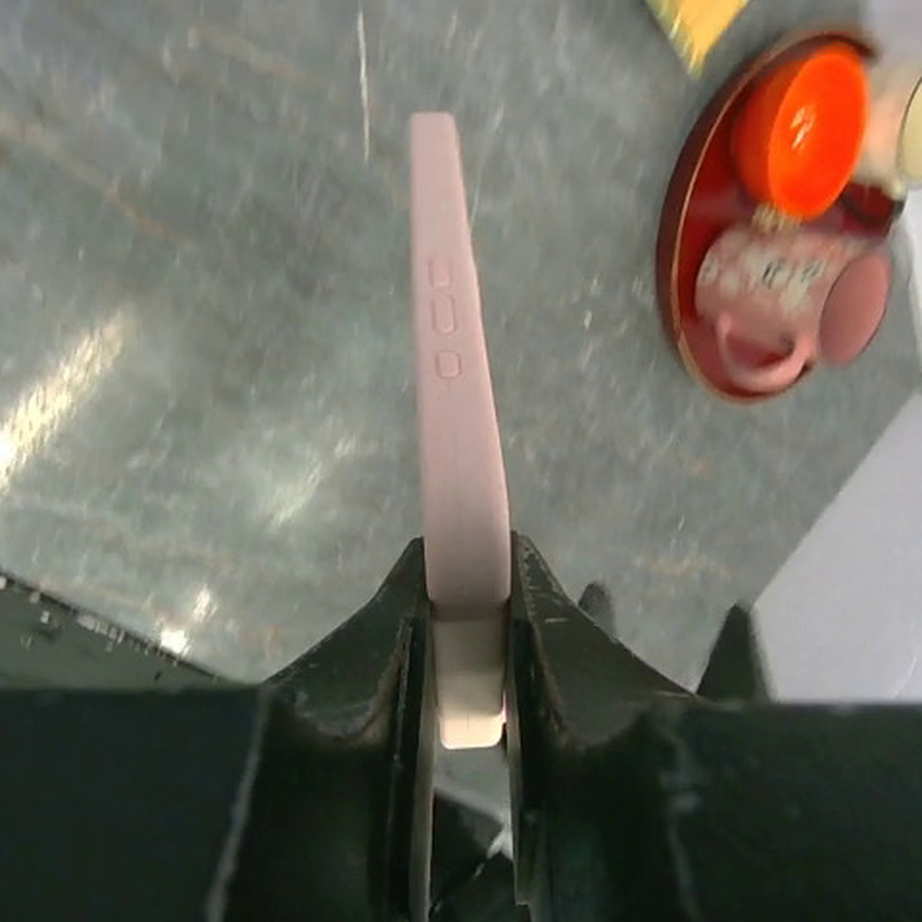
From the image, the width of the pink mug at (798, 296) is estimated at 5.4 inches.
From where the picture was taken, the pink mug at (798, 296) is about 20.7 inches away.
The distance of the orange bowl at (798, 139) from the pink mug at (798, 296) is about 5.2 inches.
